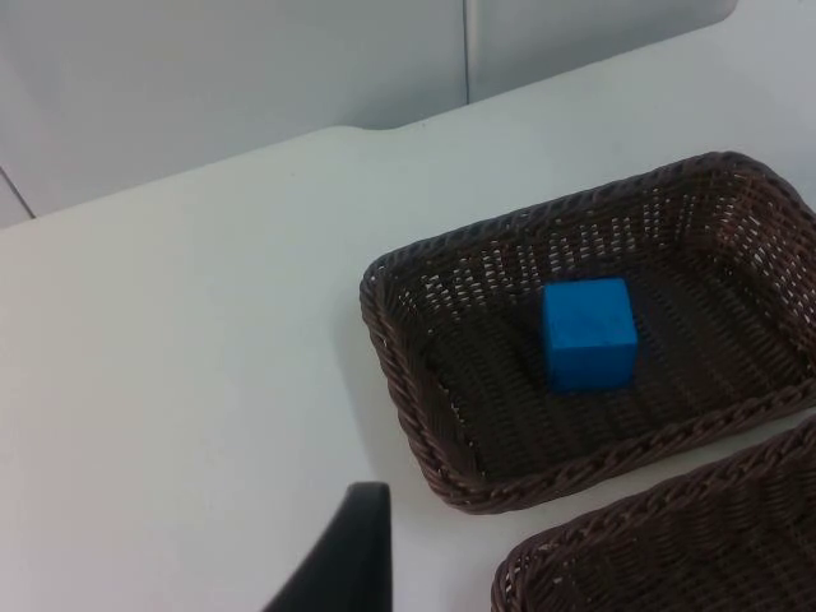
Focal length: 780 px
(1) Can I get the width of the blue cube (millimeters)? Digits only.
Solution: 53
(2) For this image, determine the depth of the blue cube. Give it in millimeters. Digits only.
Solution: 461
